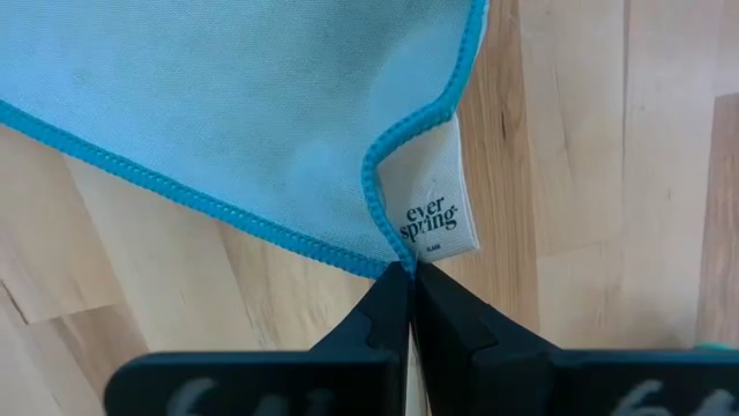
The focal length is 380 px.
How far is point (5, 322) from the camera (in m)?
0.145
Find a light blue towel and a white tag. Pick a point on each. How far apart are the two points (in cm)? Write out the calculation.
Light blue towel: at (231, 104), depth ≈ 13.5 cm
White tag: at (431, 214), depth ≈ 11.0 cm
Offset in the image plane ≈ 7.9 cm
Depth offset = 13.5 - 11.0 = 2.5 cm
Distance = sqrt(offset in the image plane^2 + depth offset^2) = sqrt(7.9^2 + 2.5^2) = 8.3 cm
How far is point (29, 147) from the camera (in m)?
0.130
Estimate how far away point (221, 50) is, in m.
0.130
